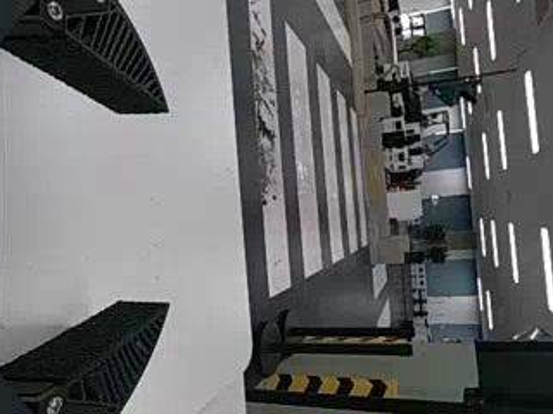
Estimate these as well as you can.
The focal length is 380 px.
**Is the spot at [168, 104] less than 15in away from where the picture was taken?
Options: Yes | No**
No

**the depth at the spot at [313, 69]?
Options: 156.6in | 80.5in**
156.6in

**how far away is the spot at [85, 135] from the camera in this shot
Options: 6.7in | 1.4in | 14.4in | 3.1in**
14.4in

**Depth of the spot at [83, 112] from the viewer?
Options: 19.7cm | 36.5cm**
36.5cm

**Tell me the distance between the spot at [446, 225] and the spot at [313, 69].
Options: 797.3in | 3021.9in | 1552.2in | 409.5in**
409.5in

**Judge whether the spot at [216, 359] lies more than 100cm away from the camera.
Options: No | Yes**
No

